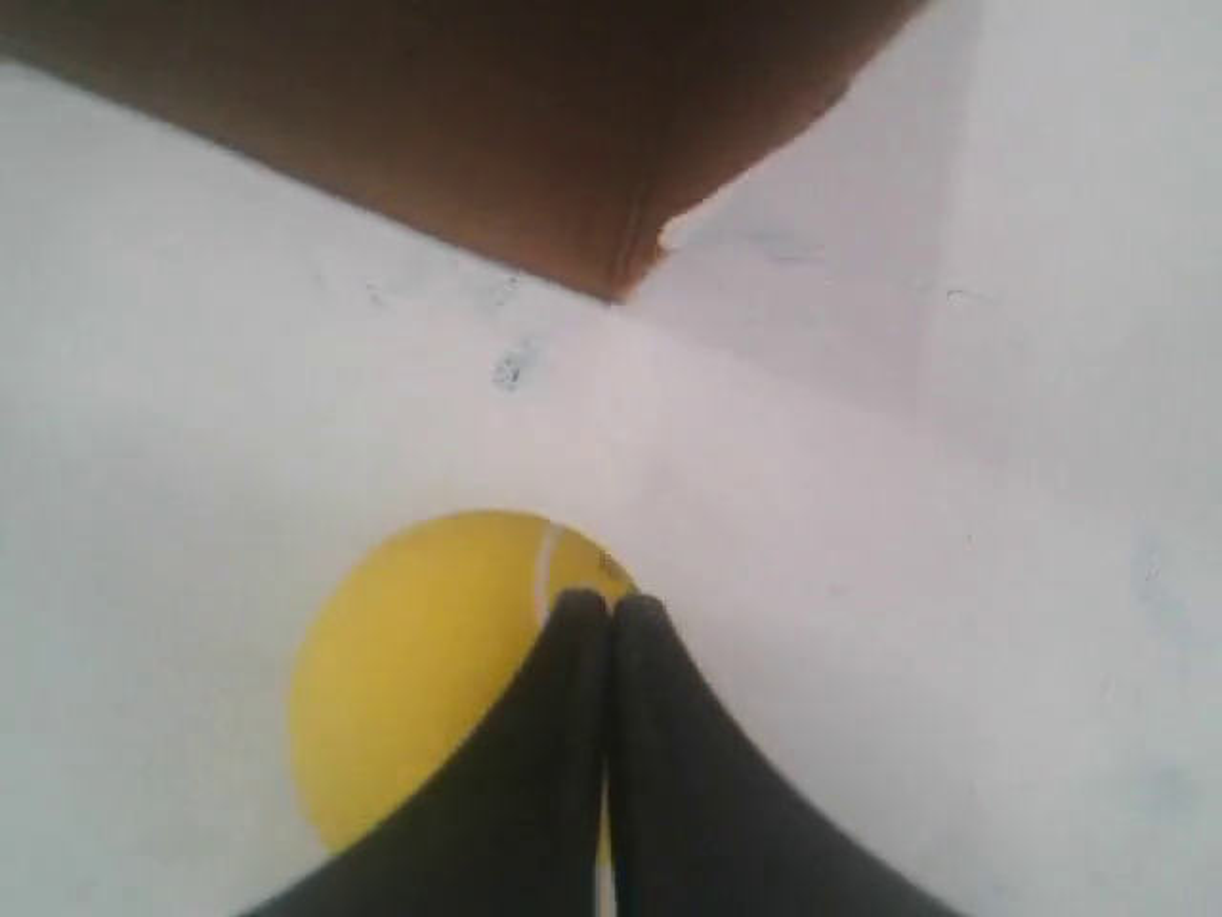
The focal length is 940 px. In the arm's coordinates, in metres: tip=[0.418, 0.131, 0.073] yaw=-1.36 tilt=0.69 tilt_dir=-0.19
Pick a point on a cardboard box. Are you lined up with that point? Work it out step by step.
Cardboard box: at (531, 132)
Going straight down, the gripper lands at: (494, 669)
Error right in the image ≈ 0.002 m
Error up in the image ≈ 0.114 m
Image right, in the arm's axes = (cos(yaw), sin(yaw)) = (cos(-1.36), sin(-1.36)) = (0.209, -0.978)
Image up, in the arm's axes = (-sin(yaw), cos(yaw)) = (0.978, 0.209)
Move = error right * image right + error up * image up = 0.002 * (0.209, -0.978) + 0.114 * (0.978, 0.209) = (0.112, 0.022) m
Goal = tip + move = (0.418, 0.131) + (0.112, 0.022) = (0.530, 0.153) m
Length of the move = sqrt(0.112^2 + 0.022^2) = 0.114 m
Lined up (within 0.02 m)? 0.114 >= 0.02, so no
